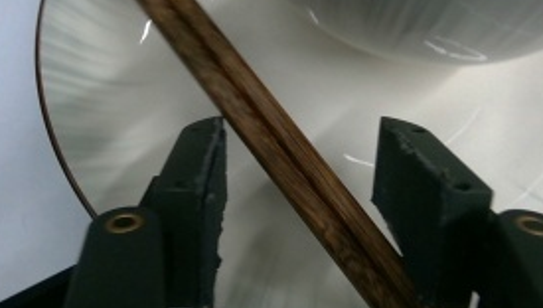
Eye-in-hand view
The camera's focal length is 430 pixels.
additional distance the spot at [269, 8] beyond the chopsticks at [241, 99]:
5.0 cm.
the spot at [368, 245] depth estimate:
8.5 cm.
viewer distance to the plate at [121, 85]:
12.7 cm.
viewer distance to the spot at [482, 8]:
7.4 cm.
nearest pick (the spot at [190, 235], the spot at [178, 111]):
The spot at [190, 235].
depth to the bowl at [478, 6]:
7.4 cm.
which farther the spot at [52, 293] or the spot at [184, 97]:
The spot at [184, 97].
